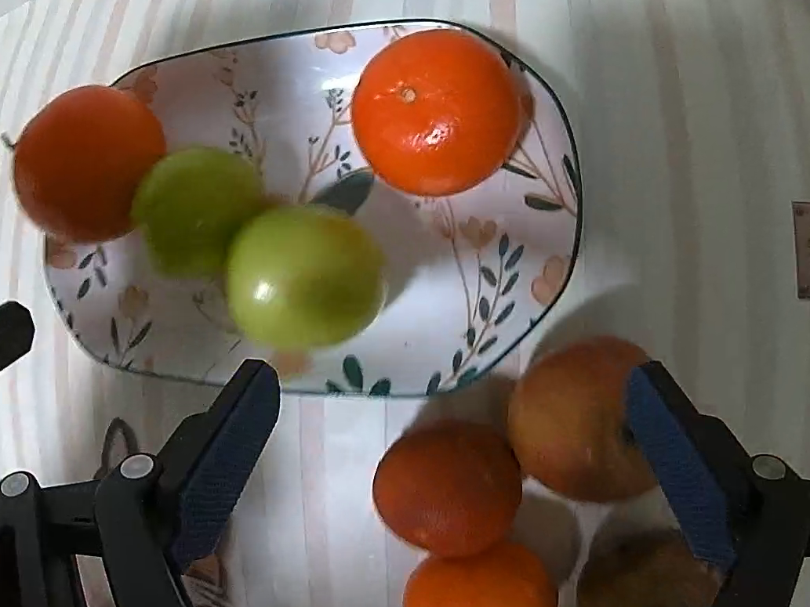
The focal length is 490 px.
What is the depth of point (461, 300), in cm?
19.3
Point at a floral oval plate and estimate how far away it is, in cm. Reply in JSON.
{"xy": [482, 258], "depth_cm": 19.6}
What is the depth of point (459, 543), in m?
0.147
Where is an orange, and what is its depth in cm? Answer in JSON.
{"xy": [438, 103], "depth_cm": 15.7}
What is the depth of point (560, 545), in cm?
18.2
